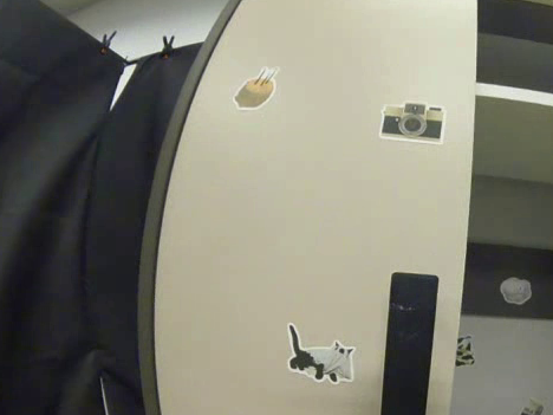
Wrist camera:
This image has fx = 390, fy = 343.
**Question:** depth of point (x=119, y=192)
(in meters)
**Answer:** 1.10

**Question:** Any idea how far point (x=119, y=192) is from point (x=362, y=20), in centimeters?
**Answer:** 96

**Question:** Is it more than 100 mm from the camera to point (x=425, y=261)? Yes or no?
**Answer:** Yes

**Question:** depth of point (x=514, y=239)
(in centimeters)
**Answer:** 49

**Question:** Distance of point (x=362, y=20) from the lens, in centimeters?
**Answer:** 33

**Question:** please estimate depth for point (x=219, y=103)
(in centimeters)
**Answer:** 36

